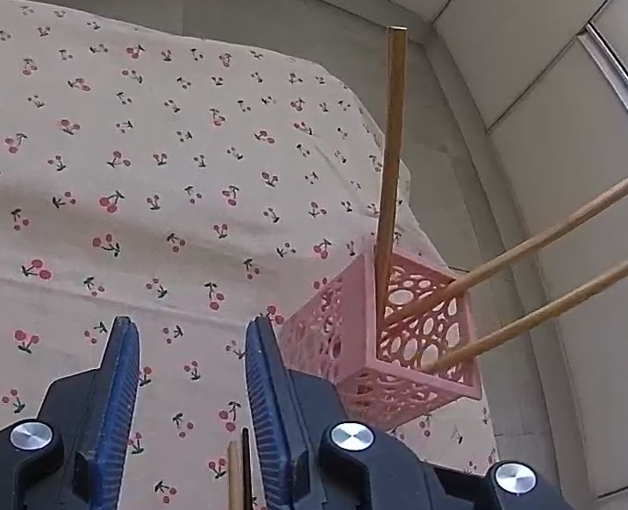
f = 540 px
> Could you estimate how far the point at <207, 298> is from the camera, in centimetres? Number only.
33.4
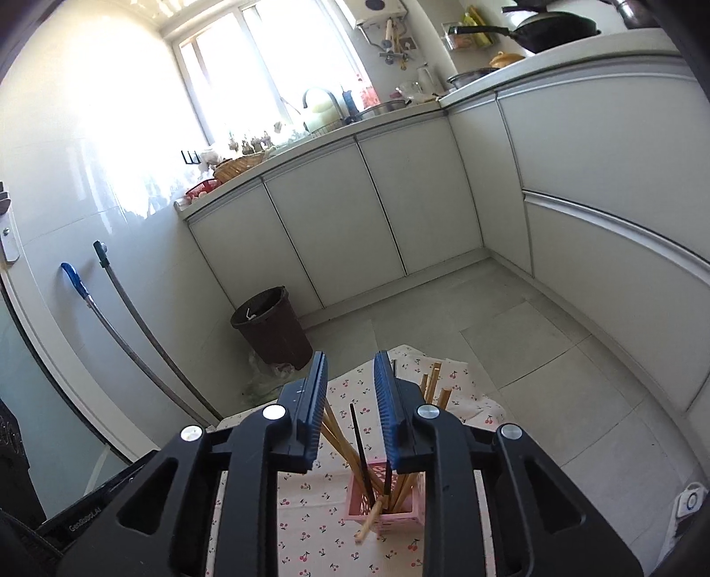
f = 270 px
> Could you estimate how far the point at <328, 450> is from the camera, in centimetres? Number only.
39.9
